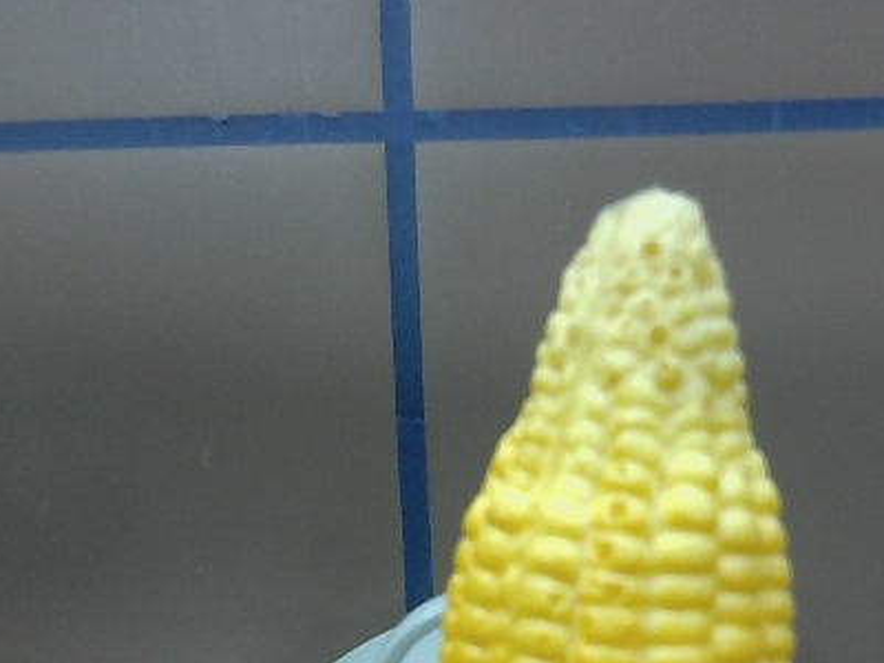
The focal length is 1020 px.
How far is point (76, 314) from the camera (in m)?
0.35
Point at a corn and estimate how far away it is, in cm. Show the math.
Position in the image: (619, 646)
Endpoints: (449, 586), (787, 586)
Apparent size = 787 - 449 = 338 px
True size: about 3.8 cm
Distance = focal length * true size / apparent size = 1020 * 3.8 / 338 = 11.5 cm
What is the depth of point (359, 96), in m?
0.33
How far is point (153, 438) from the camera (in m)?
0.36
